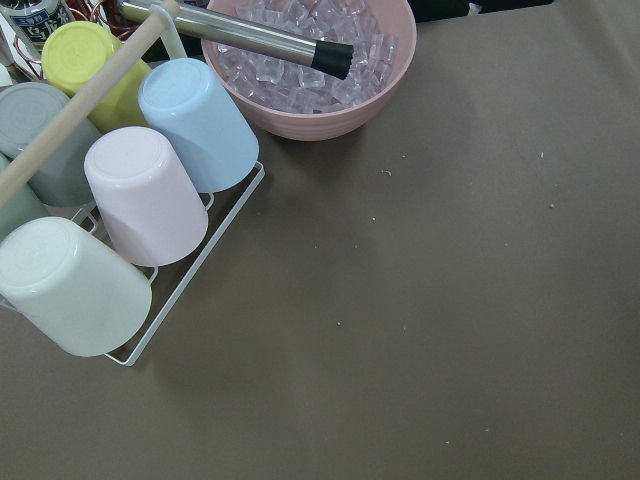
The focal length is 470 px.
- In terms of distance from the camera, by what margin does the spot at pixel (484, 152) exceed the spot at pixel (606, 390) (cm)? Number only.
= 8.7
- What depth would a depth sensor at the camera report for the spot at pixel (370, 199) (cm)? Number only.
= 47.0
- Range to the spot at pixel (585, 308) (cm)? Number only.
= 43.0
